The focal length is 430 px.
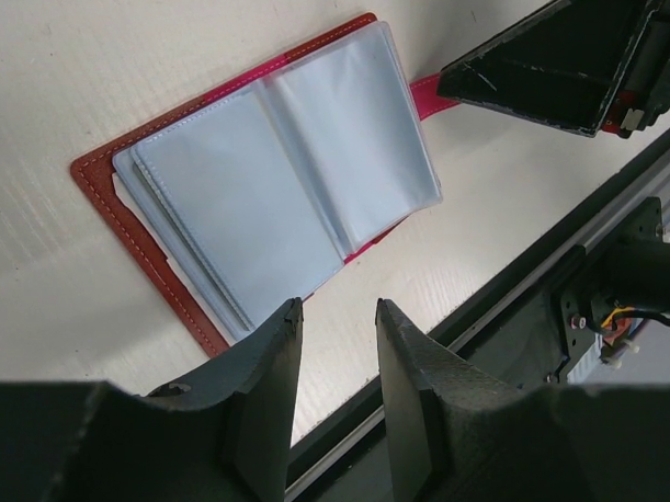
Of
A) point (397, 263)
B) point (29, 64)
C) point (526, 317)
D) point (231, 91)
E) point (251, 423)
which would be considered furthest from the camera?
point (526, 317)

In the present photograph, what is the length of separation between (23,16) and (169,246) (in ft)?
0.288

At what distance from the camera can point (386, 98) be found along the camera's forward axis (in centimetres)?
21.5

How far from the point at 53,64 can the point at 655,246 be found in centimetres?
43.6

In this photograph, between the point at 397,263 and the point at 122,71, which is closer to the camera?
the point at 122,71

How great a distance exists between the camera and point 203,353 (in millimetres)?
191

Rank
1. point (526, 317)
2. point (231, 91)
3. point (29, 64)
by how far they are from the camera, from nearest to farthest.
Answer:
point (29, 64) → point (231, 91) → point (526, 317)

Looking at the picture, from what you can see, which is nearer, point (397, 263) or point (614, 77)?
point (614, 77)

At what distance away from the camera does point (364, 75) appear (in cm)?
20.6

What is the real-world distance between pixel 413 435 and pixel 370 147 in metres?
0.160

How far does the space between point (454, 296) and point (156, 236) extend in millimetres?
191

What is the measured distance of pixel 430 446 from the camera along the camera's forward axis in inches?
2.56

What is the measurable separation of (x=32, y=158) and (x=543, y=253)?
0.337m

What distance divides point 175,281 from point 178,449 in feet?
0.451

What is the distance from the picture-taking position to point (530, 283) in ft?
1.114

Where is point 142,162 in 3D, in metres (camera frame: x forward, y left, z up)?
(0.160, 0.072, 0.033)

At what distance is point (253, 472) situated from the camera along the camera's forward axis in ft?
0.262

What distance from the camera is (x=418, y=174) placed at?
0.234 meters

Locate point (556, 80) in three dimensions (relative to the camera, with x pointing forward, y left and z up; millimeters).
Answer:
(201, -105, 81)

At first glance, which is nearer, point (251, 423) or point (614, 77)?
point (251, 423)

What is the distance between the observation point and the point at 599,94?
7.67 inches

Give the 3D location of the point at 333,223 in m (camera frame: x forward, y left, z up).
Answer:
(0.210, 0.001, 0.014)

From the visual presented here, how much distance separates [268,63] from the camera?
0.190m
